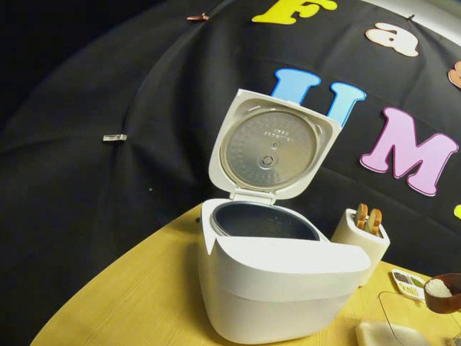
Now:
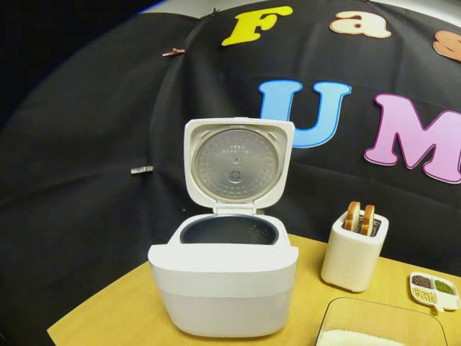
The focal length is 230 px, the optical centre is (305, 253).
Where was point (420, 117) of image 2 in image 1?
[416, 134]
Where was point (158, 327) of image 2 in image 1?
[185, 338]
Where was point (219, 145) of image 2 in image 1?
[263, 126]
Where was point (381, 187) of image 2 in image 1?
[367, 191]
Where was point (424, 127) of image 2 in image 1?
[417, 144]
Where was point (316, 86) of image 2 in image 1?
[334, 85]
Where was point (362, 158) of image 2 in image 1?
[357, 162]
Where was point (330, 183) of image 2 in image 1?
[326, 181]
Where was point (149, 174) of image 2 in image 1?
[120, 144]
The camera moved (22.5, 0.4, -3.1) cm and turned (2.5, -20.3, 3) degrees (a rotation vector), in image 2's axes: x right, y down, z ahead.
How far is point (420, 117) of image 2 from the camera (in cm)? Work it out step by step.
Same point in image 1: (416, 134)
Lens distortion: too large to triangulate
Estimated depth ≈ 54.3 cm
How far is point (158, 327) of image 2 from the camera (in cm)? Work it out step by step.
Same point in image 1: (185, 338)
Lens distortion: too large to triangulate
Estimated depth ≈ 36.3 cm
